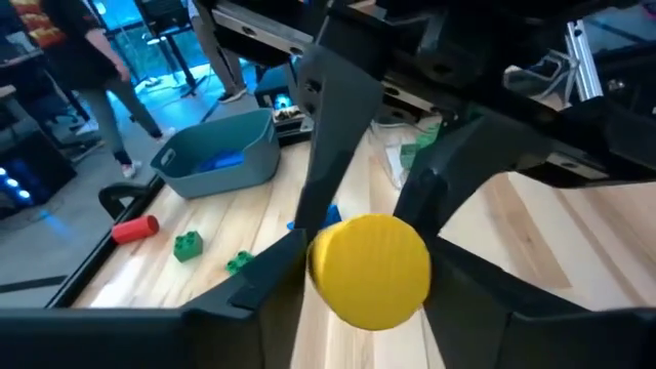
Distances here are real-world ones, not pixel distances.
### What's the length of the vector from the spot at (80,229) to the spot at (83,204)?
0.42 m

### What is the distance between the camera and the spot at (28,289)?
2.00 m

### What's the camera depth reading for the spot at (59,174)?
3.18 m

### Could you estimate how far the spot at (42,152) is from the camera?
3.07 m

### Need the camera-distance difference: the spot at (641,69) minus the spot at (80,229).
-1.87 m

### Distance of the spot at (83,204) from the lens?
2.74 m

